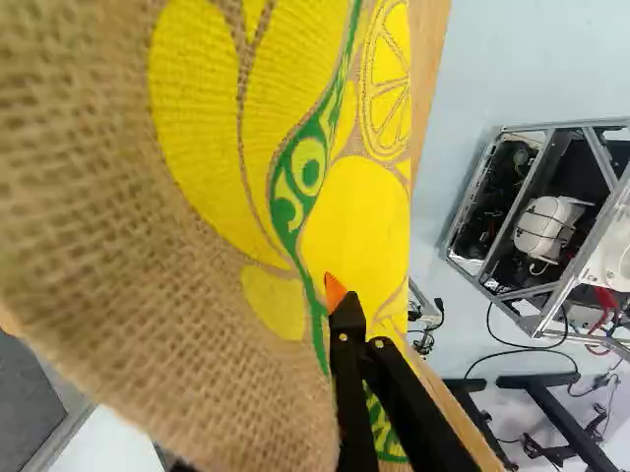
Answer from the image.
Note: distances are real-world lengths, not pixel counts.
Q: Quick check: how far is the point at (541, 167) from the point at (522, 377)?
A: About 1.468 m
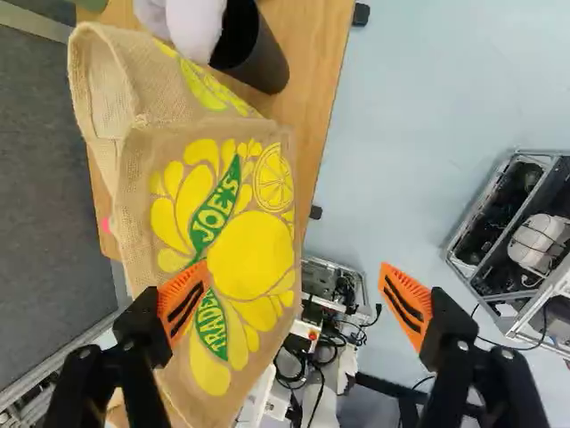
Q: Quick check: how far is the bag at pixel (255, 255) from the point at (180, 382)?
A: About 0.204 m
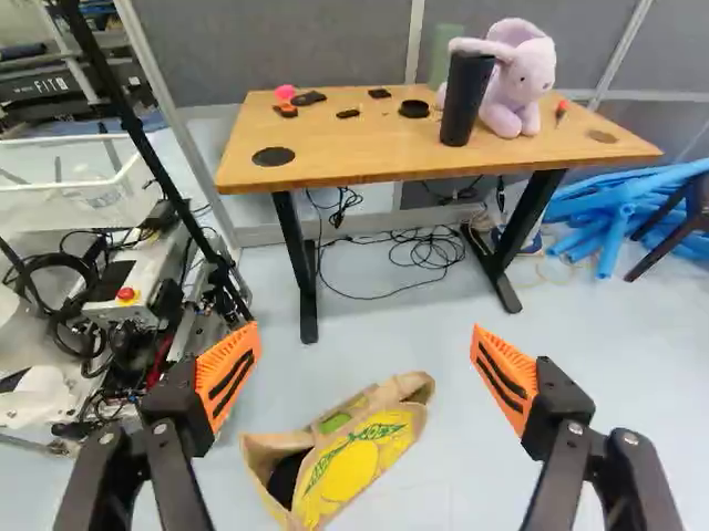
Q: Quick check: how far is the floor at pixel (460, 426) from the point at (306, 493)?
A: About 0.534 m
